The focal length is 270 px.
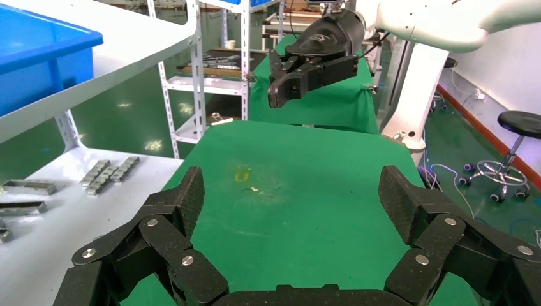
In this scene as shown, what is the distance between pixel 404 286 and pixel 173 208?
87 mm

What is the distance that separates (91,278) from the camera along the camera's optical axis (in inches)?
3.23

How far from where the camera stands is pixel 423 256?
8.3cm

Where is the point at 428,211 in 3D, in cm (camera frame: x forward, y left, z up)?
(11.2, -6.6, -2.4)

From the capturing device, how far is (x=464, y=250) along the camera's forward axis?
0.099 metres

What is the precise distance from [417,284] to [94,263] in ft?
0.312

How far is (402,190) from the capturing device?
0.419ft

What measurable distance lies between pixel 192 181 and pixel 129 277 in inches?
1.89

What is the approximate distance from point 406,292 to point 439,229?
0.123ft

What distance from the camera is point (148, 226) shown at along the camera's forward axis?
0.103 meters

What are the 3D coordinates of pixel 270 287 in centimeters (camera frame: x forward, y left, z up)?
(42.4, -0.7, -20.8)

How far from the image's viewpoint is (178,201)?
0.119 m

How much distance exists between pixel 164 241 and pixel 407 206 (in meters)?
0.103

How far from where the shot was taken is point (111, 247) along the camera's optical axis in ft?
0.312

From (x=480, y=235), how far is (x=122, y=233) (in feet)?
0.423

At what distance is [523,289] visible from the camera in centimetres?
8.3

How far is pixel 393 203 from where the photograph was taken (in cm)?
13.8

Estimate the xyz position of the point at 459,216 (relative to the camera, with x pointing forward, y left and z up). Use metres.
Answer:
(0.106, -0.074, -0.024)
